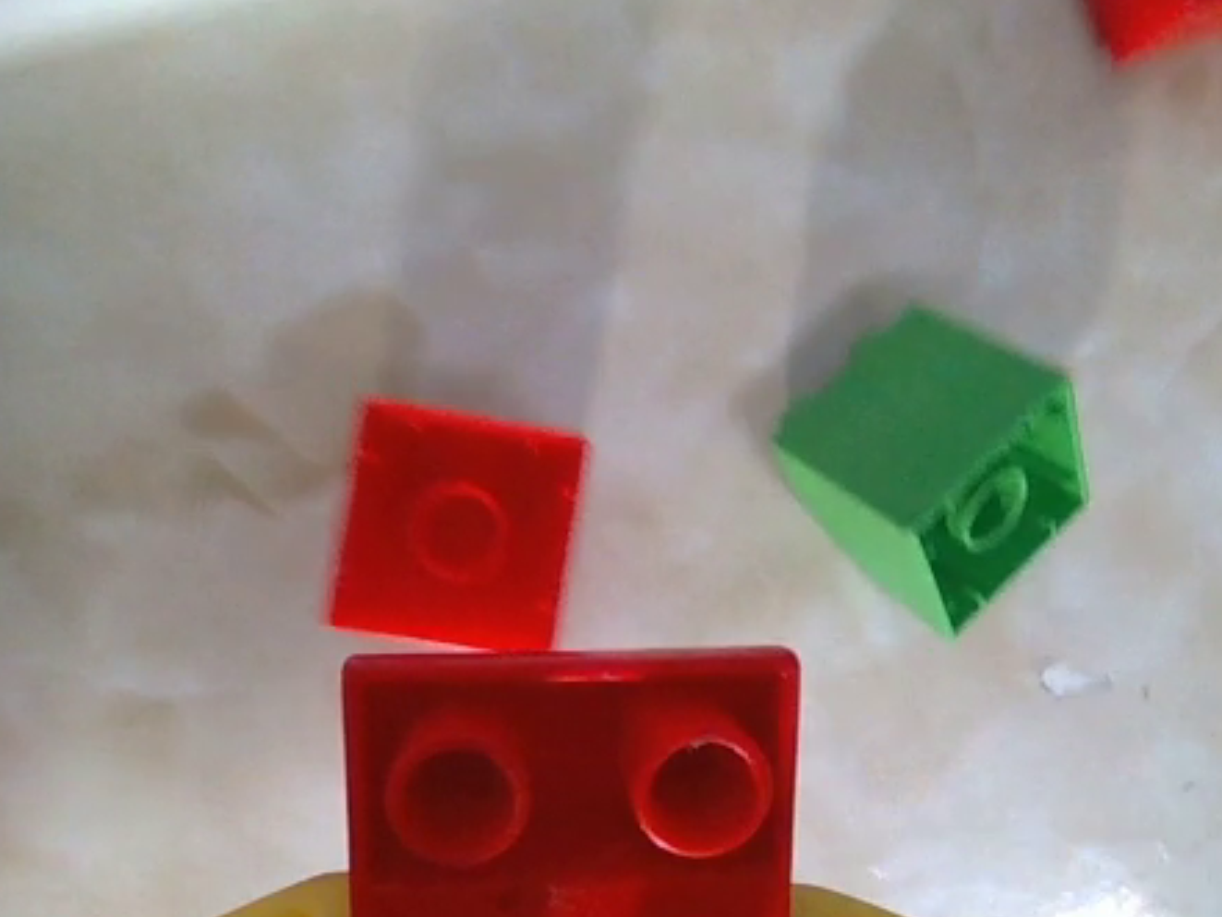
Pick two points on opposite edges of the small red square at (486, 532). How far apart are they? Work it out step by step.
Physical size ≈ 3.1 cm
Opposite edges: (345, 511), (570, 545)
Apparent size = √((570 − 345)² + (545 − 511)²) = 228 px
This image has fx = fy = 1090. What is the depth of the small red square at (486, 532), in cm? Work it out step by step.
Distance from the camera = focal length × physical size / apparent size = 1090 × 3.1 / 228 = 14.8 cm
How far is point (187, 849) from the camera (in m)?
0.168
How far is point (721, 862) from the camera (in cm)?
7.8
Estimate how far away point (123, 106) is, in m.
0.169
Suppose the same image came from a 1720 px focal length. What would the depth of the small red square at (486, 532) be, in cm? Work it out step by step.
Distance from the camera = focal length × physical size / apparent size = 1720 × 3.1 / 228 = 23.4 cm
